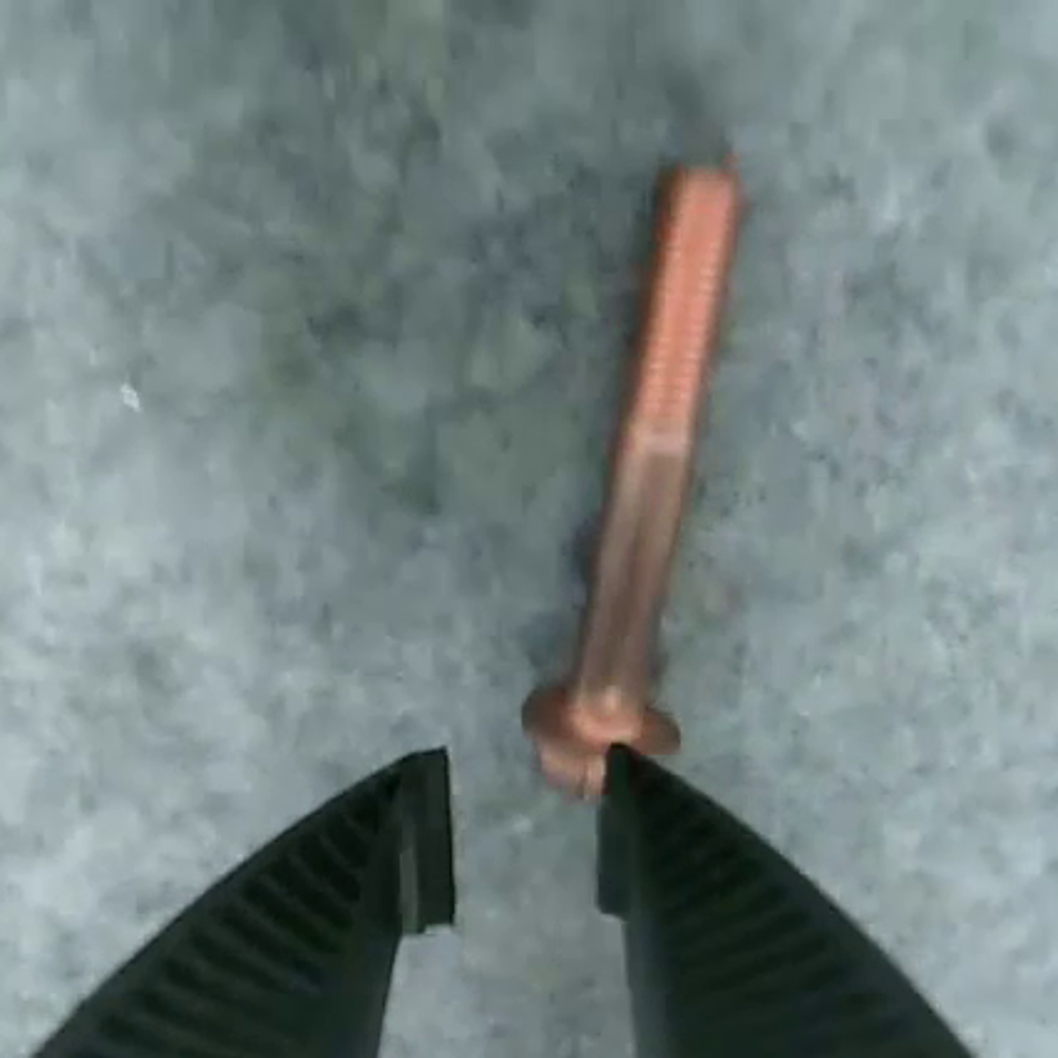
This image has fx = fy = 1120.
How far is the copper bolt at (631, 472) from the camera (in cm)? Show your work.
Real size: about 7.5 cm
Endpoints: (593, 792), (667, 173)
Size in the image = sqrt((667 - 593)^2 + (792 - 173)^2) = 623 px
Distance from the camera = focal length * real size / size in the image = 1120 * 7.5 / 623 = 13.5 cm
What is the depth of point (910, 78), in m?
0.124
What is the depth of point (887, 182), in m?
0.128
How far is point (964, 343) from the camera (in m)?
0.135
